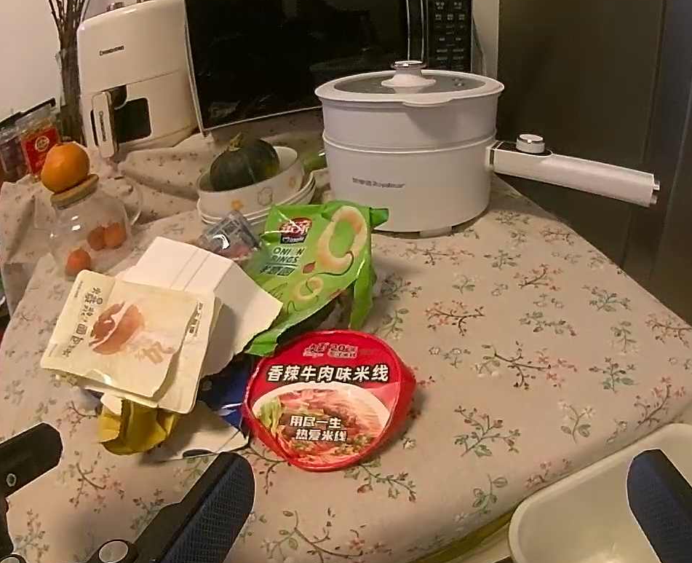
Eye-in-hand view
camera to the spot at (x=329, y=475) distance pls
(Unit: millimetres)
It's roughly 287 millimetres from the lens.

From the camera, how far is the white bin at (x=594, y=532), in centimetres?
I'd estimate 34.7 centimetres.

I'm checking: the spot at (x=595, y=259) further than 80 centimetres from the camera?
no

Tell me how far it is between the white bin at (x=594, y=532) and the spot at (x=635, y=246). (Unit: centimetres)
Around 42.4 centimetres.

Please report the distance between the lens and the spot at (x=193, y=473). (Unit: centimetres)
30.4 centimetres, roughly.

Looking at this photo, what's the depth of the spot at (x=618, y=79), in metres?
0.524 metres.

